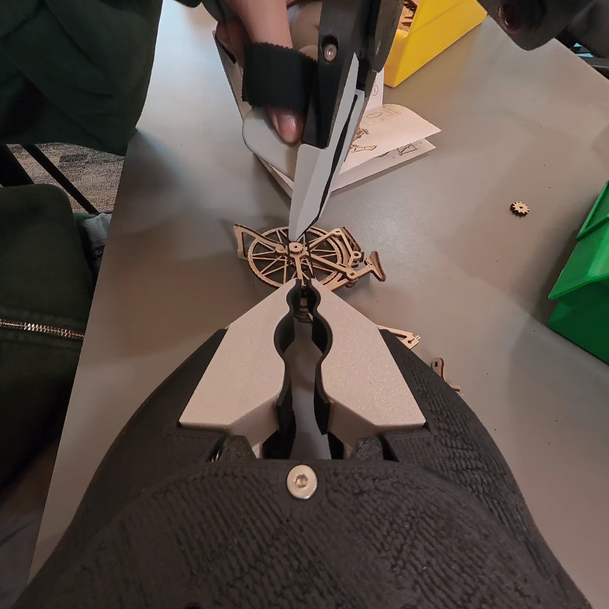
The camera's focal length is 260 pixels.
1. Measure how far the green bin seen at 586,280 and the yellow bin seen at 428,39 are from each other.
It's about 0.333 metres.
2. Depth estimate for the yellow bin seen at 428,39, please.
0.293 metres or so.
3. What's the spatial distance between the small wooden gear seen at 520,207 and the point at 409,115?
Roughly 0.140 metres in a straight line.
